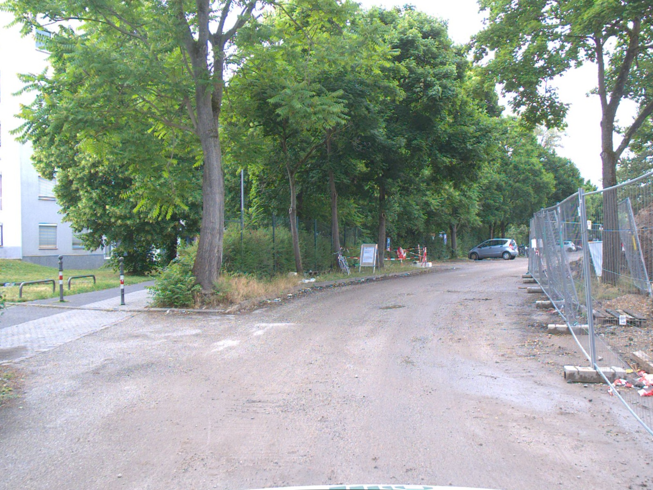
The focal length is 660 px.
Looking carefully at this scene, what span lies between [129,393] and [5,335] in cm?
546

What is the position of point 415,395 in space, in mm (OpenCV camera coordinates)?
(898, 1437, 6611)

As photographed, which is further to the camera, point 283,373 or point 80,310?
point 80,310

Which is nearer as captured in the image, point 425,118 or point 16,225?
point 425,118

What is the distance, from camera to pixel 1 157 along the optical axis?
139ft

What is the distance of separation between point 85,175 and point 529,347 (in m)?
23.8

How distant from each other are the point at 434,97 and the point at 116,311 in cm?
1434

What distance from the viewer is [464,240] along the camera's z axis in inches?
2301

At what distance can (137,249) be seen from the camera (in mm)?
31737

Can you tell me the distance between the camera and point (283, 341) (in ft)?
33.1

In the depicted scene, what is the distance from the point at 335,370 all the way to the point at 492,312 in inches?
242

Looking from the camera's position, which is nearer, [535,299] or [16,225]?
[535,299]

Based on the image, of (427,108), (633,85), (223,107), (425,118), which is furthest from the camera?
(427,108)

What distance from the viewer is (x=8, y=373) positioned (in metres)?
7.94

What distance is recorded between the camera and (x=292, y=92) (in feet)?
51.9

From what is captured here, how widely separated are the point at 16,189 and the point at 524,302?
36.6 m

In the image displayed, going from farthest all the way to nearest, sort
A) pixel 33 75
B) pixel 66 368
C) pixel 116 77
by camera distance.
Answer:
pixel 33 75, pixel 116 77, pixel 66 368

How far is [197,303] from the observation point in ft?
46.5

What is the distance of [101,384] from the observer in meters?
7.19

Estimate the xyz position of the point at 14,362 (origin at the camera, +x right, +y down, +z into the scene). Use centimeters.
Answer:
(-403, 145, 863)

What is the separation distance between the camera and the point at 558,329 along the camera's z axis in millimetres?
10440

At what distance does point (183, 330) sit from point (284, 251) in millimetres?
10388

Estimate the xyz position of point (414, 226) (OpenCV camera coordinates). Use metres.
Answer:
(5.86, -1.22, 43.78)
